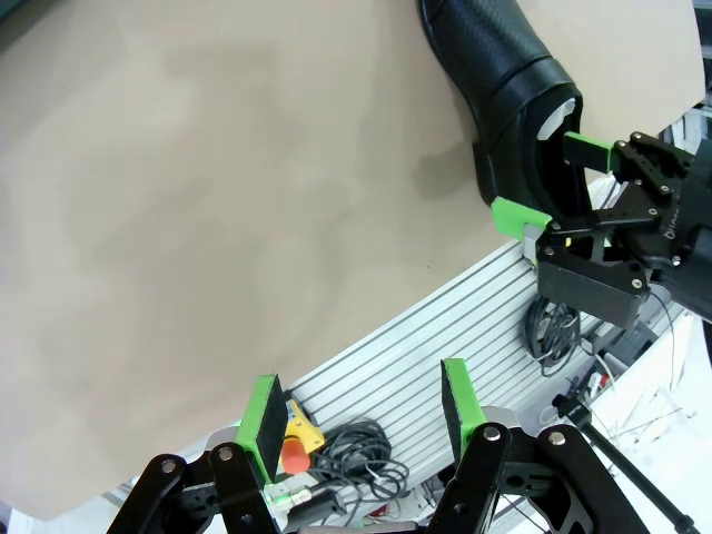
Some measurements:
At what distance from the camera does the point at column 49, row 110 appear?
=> Roughly 205 millimetres from the viewpoint.
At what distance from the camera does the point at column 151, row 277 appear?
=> Roughly 283 millimetres from the viewpoint.
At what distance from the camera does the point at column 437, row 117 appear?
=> Roughly 313 millimetres from the viewpoint.
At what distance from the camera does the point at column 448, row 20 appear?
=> Roughly 252 millimetres from the viewpoint.
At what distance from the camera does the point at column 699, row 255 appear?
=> Roughly 149 millimetres from the viewpoint.
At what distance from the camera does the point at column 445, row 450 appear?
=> Roughly 751 millimetres from the viewpoint.
